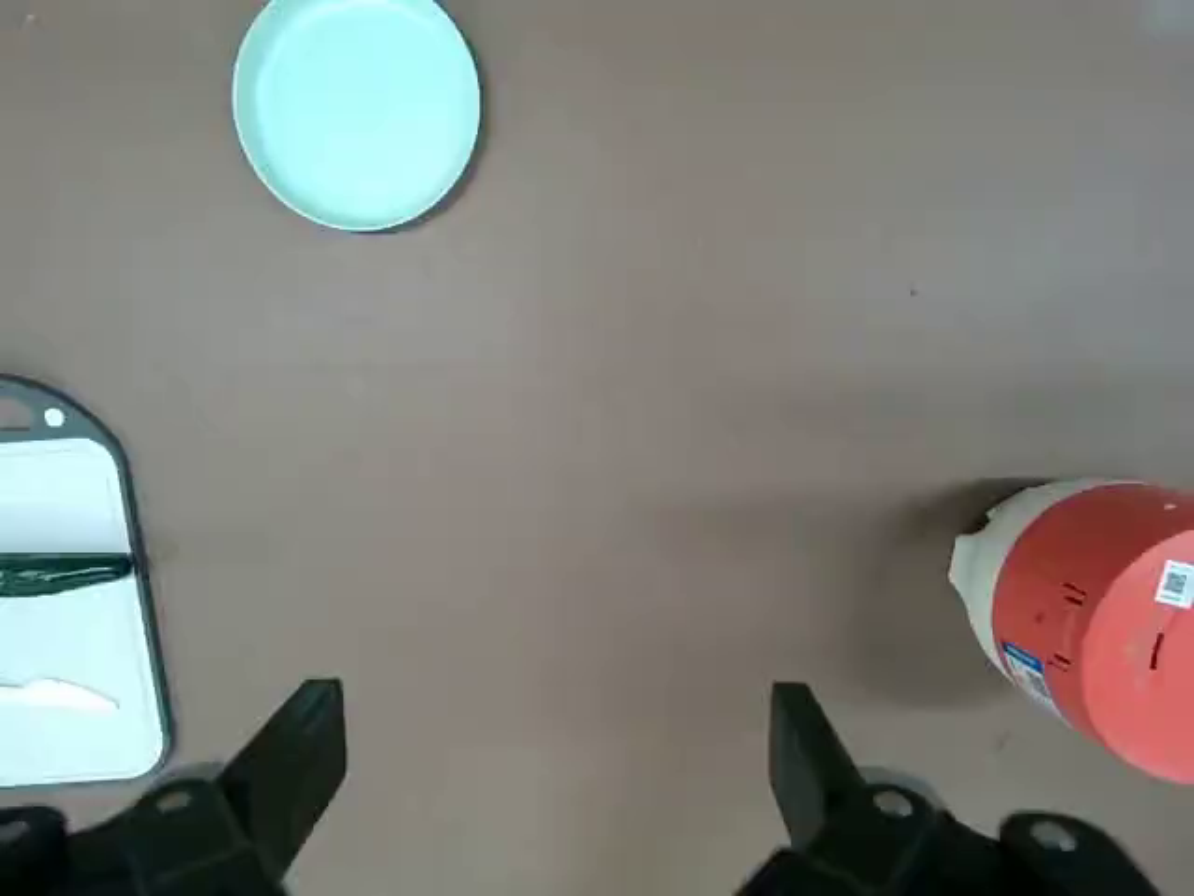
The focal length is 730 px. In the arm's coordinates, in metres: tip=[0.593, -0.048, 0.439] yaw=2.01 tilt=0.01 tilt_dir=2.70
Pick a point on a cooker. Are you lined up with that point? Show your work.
Cooker: pixel (1103, 624)
Where the gripper would land: (595, 455)
Error right in the image ≈ 0.304 m
Error up in the image ≈ -0.083 m
Image right, in the arm's axes = (cos(yaw), sin(yaw)) = (cos(2.01), sin(2.01)) = (-0.425, 0.905)
Image up, in the arm's axes = (-sin(yaw), cos(yaw)) = (-0.905, -0.425)
Move = error right · image right + error up · image up = 0.304 · (-0.425, 0.905) + (-0.083) · (-0.905, -0.425) = (-0.054, 0.310) m
Target = tip + move = (0.593, -0.048) + (-0.054, 0.310) = (0.539, 0.262) m
Length of the move = √((-0.054)² + 0.310²) = 0.315 m
Lined up (within 0.02 m)? 0.315 ≥ 0.02, so no
